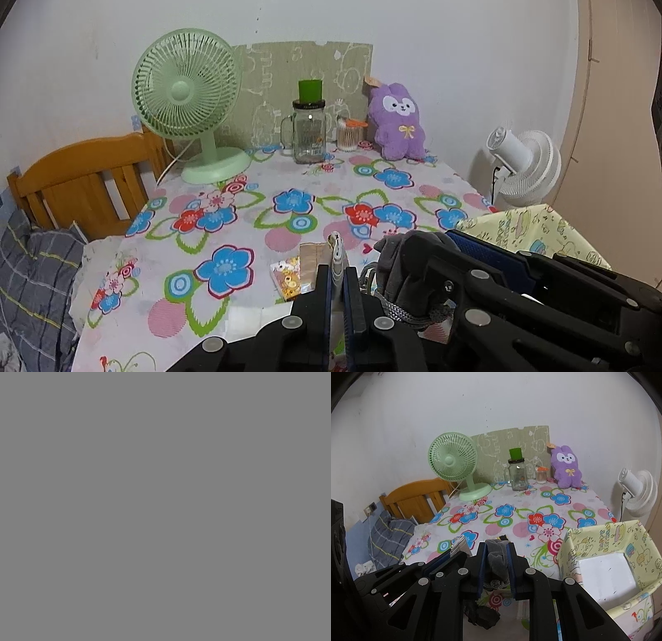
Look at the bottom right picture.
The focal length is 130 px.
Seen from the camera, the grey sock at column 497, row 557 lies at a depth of 10.4 cm.
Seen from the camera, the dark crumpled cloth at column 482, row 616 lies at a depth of 14.2 cm.
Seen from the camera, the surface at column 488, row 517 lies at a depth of 44.0 cm.
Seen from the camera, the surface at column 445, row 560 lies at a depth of 11.8 cm.
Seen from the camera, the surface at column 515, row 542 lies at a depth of 31.9 cm.
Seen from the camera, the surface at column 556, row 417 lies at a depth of 46.9 cm.
